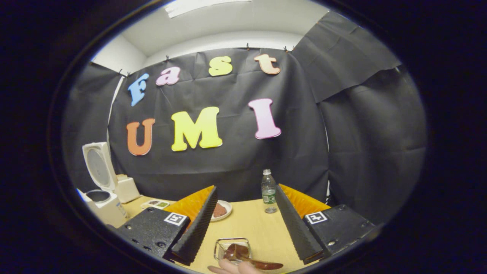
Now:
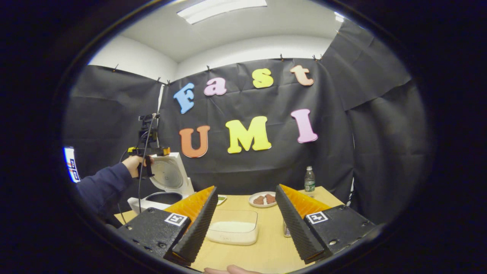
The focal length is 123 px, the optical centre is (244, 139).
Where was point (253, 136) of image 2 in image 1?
[201, 131]
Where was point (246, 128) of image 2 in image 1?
[194, 121]
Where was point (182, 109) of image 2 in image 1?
[133, 101]
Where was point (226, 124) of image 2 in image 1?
[172, 116]
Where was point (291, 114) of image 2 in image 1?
[249, 104]
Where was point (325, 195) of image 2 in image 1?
hidden
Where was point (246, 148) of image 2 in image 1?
[192, 145]
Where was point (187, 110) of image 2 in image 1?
[136, 102]
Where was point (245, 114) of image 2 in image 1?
[195, 105]
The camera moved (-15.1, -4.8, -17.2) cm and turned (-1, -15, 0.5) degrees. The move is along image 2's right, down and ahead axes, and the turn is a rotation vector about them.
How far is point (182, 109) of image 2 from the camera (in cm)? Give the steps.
In image 1: (133, 101)
Lens distortion: too large to triangulate
Depth ≈ 108.5 cm
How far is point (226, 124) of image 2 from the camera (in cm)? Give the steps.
In image 1: (172, 116)
Lens distortion: too large to triangulate
Depth ≈ 101.5 cm
